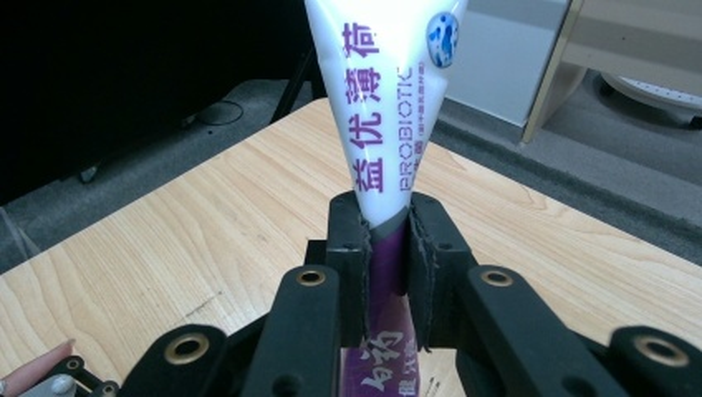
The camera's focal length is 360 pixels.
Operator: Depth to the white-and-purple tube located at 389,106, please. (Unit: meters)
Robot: 0.08
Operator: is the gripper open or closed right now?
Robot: closed on an object
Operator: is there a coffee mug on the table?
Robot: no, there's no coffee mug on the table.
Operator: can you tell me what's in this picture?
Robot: a black gripper is holding a white and purple tube with chinese writing on it above a light wooden table.
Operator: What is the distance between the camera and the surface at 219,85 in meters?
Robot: 1.46
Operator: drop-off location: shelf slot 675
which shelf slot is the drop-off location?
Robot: the drop-off location is shelf slot 675.
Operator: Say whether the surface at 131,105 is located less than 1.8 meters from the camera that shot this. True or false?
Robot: true
